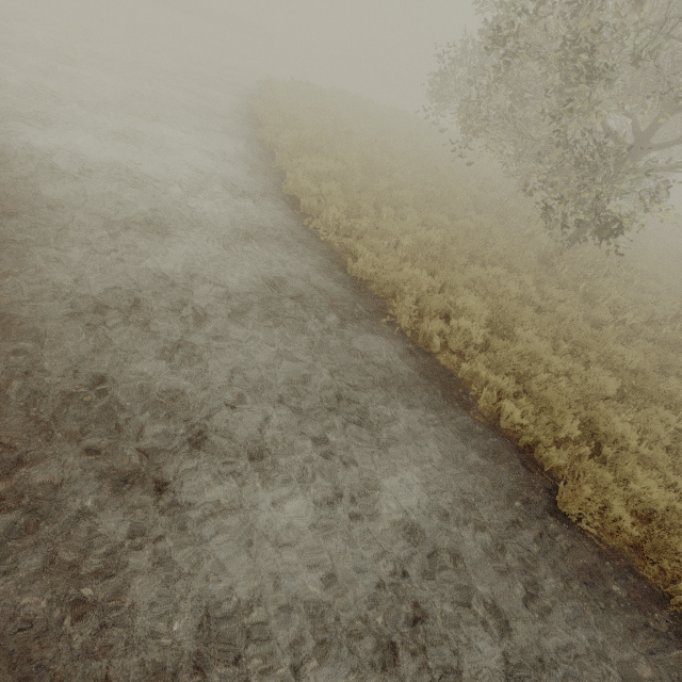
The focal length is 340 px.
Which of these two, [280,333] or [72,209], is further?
[72,209]

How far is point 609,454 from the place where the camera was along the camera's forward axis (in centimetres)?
515

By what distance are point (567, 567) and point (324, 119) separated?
17.9 metres

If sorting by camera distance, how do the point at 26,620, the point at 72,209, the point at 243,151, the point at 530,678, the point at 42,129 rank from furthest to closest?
1. the point at 243,151
2. the point at 42,129
3. the point at 72,209
4. the point at 530,678
5. the point at 26,620

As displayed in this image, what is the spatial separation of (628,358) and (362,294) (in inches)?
219

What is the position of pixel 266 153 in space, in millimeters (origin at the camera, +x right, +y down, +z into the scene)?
(-2428, -6131, 11180)

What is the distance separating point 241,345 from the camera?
492cm

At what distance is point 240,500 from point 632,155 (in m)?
14.4

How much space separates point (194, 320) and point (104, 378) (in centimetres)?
142

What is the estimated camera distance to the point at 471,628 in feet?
10.6

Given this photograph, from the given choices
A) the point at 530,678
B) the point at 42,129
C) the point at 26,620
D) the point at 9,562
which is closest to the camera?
the point at 26,620

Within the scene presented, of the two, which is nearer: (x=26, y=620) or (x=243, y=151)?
(x=26, y=620)

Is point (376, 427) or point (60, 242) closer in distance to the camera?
point (376, 427)

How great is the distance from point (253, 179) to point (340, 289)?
4.97 m

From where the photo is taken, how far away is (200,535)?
3109 mm

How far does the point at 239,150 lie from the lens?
35.2ft

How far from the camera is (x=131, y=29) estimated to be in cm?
2170

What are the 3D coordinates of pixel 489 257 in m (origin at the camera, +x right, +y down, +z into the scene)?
(4.24, -2.39, 9.73)

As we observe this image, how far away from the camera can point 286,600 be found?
2963 millimetres

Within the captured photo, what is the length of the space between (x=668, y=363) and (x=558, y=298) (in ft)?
8.58

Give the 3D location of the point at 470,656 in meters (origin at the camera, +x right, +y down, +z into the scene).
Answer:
(1.17, 2.85, 3.08)

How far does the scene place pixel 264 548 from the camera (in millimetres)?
3195

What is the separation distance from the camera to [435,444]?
4641 millimetres
